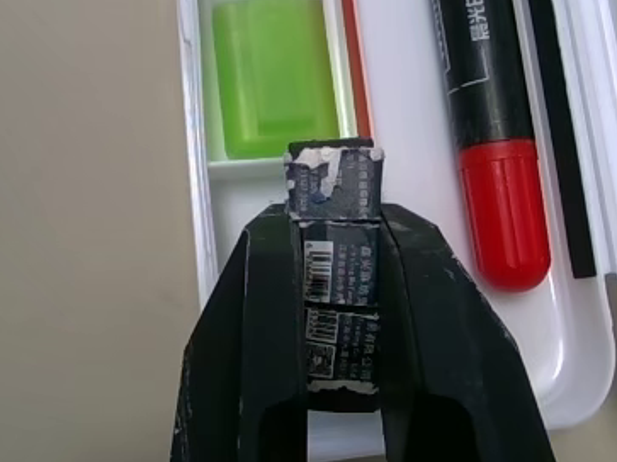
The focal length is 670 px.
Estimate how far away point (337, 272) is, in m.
0.109
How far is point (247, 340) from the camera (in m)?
0.083
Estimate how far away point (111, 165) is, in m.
0.147
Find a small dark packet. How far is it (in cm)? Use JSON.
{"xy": [339, 248], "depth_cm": 10.9}
